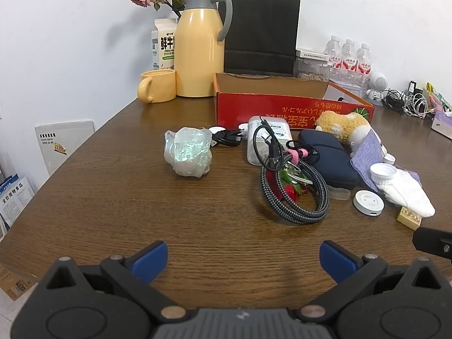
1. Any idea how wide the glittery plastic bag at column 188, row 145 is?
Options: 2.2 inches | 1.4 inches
2.2 inches
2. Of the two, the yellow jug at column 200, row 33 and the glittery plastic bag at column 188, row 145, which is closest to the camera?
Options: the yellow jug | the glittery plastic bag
the glittery plastic bag
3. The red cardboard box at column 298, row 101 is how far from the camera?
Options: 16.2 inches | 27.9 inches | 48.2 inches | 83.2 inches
16.2 inches
